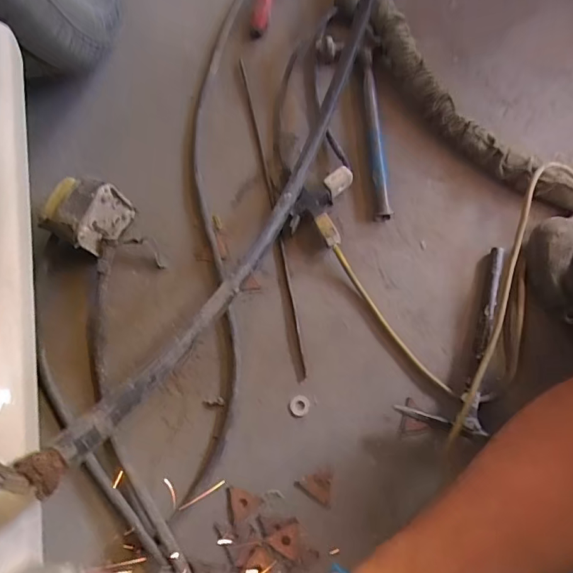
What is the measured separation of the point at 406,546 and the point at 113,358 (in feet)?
1.436

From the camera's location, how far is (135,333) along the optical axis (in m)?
0.590

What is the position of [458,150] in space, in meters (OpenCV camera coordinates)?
(0.246, -0.194, 0.659)

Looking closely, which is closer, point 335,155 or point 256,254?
point 256,254

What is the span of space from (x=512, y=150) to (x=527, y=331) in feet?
0.830

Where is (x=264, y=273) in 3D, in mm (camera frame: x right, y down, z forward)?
(-28, -17, 606)

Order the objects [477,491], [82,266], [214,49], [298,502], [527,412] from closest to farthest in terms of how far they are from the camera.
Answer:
[477,491] → [527,412] → [298,502] → [82,266] → [214,49]

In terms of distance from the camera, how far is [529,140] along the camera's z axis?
67.3 centimetres

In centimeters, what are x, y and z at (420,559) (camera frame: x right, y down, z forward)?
(7.0, 14.3, 24.2)

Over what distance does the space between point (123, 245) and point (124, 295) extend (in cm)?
6.4

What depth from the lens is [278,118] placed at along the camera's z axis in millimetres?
707

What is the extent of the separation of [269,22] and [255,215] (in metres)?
0.362

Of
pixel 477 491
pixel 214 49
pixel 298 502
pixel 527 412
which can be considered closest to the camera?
pixel 477 491

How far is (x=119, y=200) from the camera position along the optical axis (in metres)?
0.595

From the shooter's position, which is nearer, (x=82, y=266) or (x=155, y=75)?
(x=82, y=266)

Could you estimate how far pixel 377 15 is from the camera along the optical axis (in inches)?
32.77

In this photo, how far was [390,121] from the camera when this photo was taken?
69.2cm

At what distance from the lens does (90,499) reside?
521 millimetres

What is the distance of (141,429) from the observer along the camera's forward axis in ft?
1.817

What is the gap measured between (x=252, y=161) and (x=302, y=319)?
246 millimetres

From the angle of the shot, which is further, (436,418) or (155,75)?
(155,75)

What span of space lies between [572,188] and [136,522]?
2.220 feet

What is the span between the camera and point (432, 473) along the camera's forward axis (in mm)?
533
